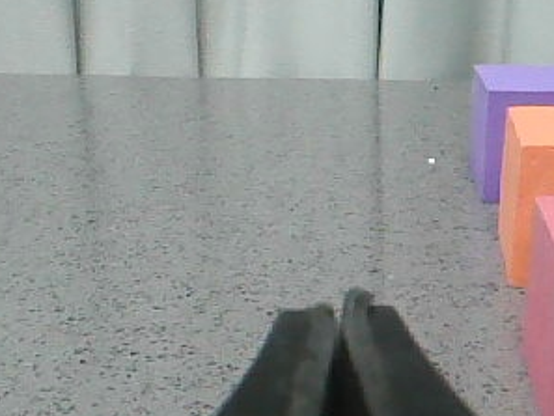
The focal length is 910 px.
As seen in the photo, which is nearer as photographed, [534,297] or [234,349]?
[534,297]

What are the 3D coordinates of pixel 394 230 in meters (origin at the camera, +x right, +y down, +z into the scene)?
(0.056, 0.011, 0.436)

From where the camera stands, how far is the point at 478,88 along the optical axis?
48.2 cm

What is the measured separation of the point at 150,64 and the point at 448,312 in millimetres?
439

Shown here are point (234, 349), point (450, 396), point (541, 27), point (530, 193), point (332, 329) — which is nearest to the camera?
point (450, 396)

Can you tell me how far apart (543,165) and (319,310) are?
0.258 metres

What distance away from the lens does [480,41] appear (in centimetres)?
72.2

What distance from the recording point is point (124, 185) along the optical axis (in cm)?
50.7

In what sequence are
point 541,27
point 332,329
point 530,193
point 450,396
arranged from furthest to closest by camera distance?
point 541,27
point 530,193
point 332,329
point 450,396

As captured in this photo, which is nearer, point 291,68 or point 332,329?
point 332,329

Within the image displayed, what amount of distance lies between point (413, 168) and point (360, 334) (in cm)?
41.8

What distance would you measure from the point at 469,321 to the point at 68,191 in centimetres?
24.3

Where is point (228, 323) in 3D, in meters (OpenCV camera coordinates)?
(-0.018, 0.044, 0.355)

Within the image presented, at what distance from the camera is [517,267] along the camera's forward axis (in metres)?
0.376

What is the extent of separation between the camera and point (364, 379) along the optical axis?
10.0 centimetres

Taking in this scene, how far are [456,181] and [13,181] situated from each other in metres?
0.244

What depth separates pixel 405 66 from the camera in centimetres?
71.5

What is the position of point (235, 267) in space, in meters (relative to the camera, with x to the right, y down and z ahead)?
(-0.018, 0.026, 0.403)

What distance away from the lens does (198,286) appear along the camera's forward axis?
1.269 ft

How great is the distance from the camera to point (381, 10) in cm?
71.6

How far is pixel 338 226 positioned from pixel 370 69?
1.008 feet

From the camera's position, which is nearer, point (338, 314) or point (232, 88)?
point (338, 314)

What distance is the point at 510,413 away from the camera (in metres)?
0.295
